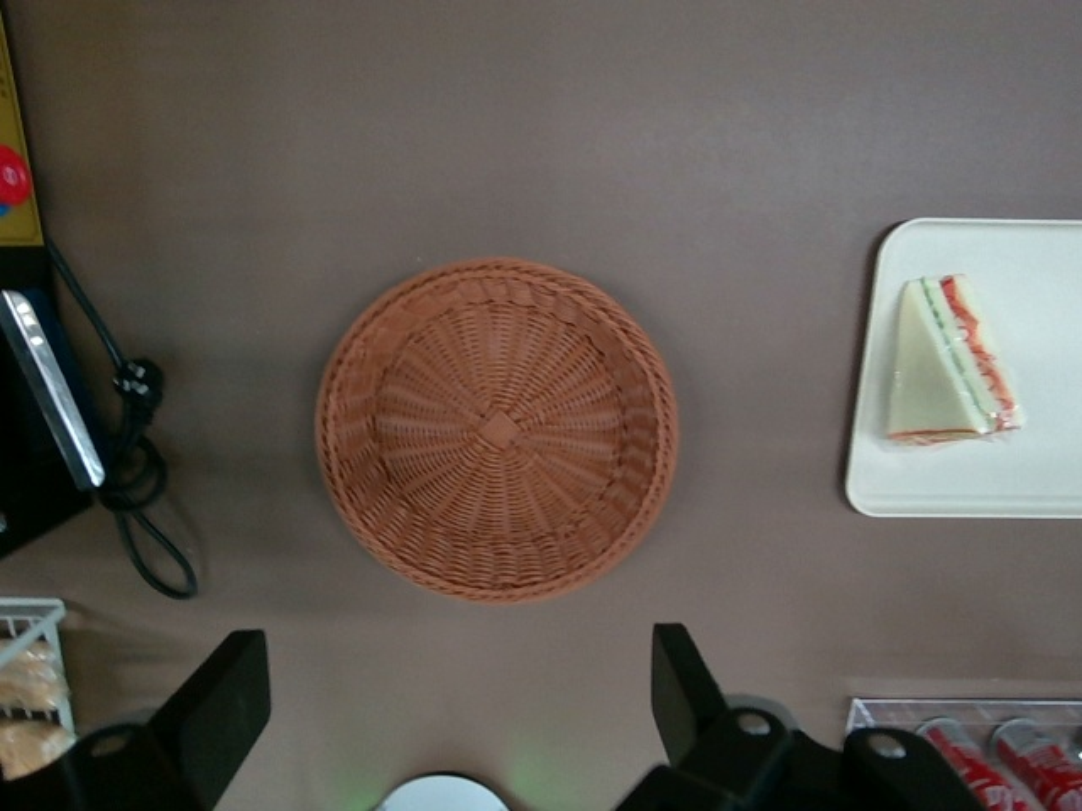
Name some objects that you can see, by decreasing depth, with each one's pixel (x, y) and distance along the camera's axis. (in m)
1. red soda can: [1038, 761], 0.617 m
2. packaged bread: [34, 680], 0.615 m
3. black power cable: [136, 477], 0.589 m
4. round wicker basket: [489, 429], 0.583 m
5. white rectangular tray: [1027, 276], 0.560 m
6. wrapped triangle sandwich: [950, 382], 0.550 m

